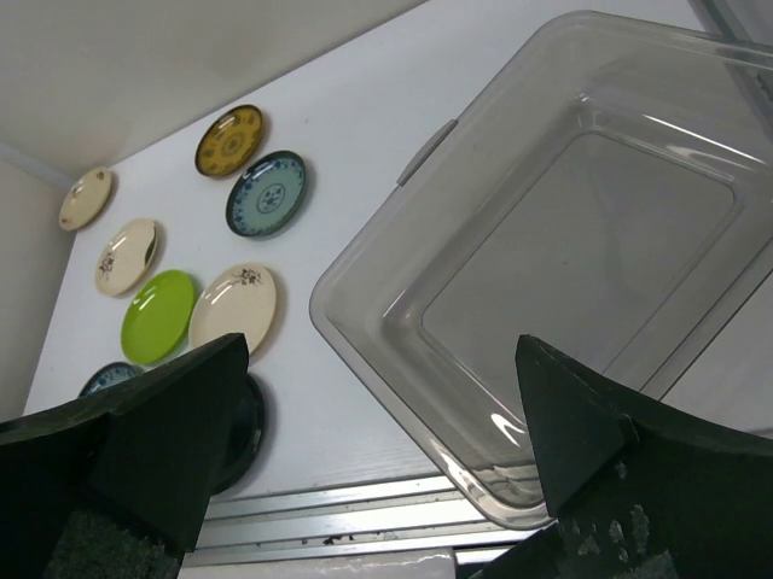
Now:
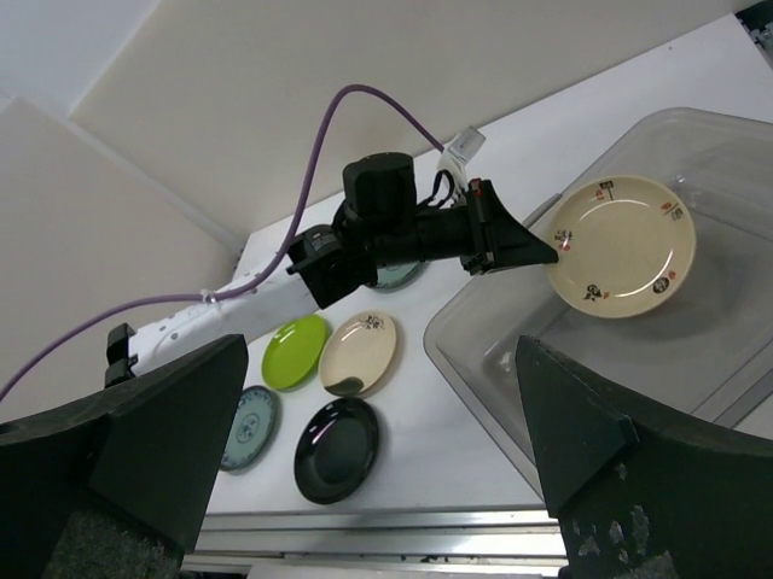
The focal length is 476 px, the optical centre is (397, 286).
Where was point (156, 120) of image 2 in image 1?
out of view
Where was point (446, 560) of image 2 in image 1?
[351, 539]
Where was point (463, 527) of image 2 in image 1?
[365, 501]
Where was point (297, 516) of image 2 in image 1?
hidden
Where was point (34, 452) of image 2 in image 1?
on the gripper
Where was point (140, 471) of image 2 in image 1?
on the gripper
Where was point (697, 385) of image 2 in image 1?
[603, 330]
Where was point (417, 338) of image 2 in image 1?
[301, 293]
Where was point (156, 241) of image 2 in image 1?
out of view
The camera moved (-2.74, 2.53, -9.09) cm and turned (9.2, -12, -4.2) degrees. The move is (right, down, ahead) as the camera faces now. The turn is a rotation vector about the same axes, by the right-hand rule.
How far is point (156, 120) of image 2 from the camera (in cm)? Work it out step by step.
Same point in image 1: out of view, so can't triangulate
Depth by eye ≈ 100.1 cm
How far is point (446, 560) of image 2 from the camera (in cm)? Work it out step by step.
Same point in image 1: (351, 539)
Lens distortion: small
With the camera's turn undone = (351, 539) rotated by (-9.2, 12, 4.2) degrees = (428, 646)
Disparity in y = 646 - 560 = 86 px
Pixels from centre = 646 - 286 = 360 px
Depth = (focal length * move down - pixels from centre * move ahead) / disparity = (476 * 2.53 - 360 * (-9.09)) / 86 = (1204.28 - (-3272.4)) / 86 = 4476.68 / 86 = 52.1 cm
